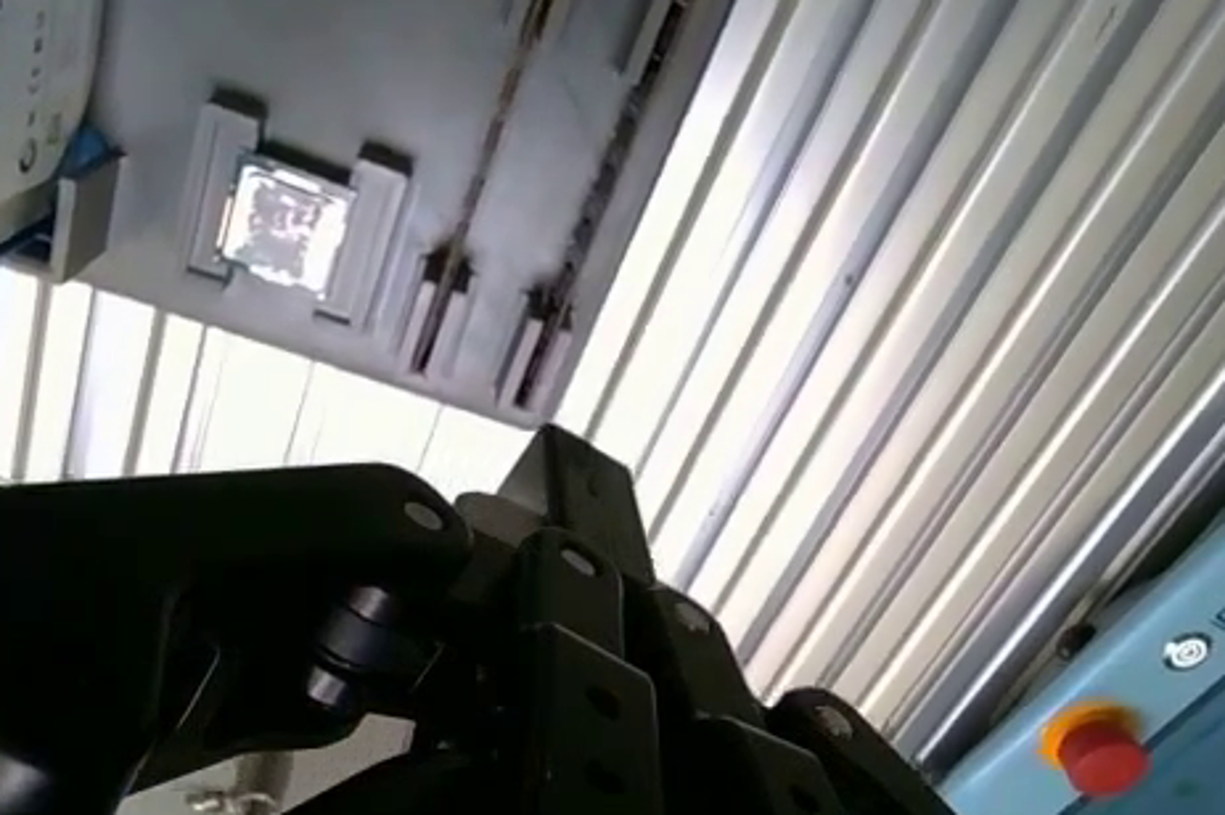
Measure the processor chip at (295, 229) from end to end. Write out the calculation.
Physical size ≈ 3.7 cm
Edges: (228, 207), (343, 245)
Size in the image = sqrt((343 - 228)^2 + (245 - 207)^2) = 121 px
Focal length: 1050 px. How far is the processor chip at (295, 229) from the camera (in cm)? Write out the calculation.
Distance from the camera = focal length * physical size / size in the image = 1050 * 3.7 / 121 = 32.1 cm
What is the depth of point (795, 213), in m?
0.341
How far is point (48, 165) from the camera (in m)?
0.301
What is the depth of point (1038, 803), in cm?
42.6
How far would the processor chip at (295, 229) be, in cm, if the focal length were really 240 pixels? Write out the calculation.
Distance from the camera = focal length * physical size / size in the image = 240 * 3.7 / 121 = 7.3 cm
